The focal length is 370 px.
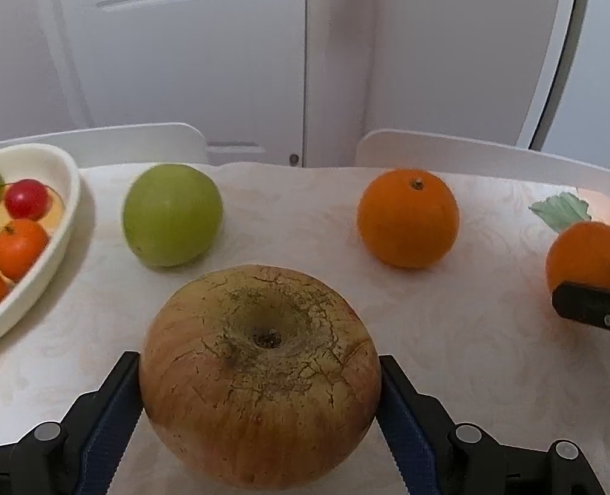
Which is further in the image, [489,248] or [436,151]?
[436,151]

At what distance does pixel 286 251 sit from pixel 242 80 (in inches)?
39.34

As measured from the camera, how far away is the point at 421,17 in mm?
556

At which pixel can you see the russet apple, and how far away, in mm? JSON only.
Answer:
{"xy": [258, 375], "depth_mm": 78}

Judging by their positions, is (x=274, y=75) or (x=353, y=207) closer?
(x=353, y=207)

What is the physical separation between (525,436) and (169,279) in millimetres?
200

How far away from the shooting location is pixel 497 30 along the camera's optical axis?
12.69 inches

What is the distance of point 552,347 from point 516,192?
0.425 feet

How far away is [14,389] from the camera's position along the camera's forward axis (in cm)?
13.2

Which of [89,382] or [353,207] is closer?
[89,382]

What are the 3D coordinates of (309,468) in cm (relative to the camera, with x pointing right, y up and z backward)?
(0.2, -5.2, -7.6)

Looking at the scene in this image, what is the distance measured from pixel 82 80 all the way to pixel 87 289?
1.157 meters

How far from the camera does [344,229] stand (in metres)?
0.219

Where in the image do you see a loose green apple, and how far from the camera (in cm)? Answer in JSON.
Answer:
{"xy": [172, 224], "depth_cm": 16.8}

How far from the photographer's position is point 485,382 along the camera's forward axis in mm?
156

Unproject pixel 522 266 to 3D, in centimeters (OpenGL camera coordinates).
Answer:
(14.2, -1.0, -20.9)

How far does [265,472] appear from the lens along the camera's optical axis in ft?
0.240

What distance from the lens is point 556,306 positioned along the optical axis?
160 millimetres

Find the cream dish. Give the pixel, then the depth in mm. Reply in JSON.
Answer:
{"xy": [62, 230], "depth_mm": 164}

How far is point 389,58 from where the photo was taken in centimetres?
79.9
